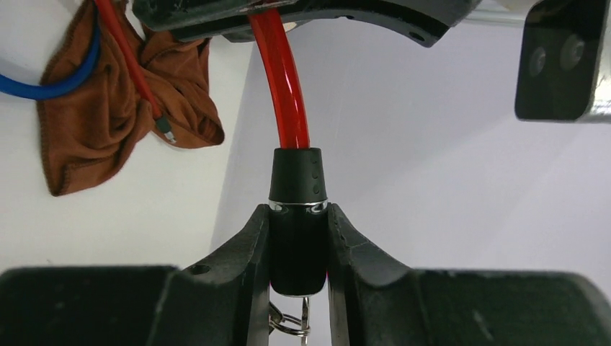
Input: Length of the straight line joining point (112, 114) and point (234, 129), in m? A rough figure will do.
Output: 0.40 metres
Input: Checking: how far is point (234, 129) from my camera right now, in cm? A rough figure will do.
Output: 74 centimetres
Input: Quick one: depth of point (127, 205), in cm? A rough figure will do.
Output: 41 centimetres
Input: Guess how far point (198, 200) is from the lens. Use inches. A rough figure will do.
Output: 24 inches
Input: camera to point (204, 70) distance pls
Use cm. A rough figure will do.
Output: 51 centimetres
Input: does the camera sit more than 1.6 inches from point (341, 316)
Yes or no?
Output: Yes
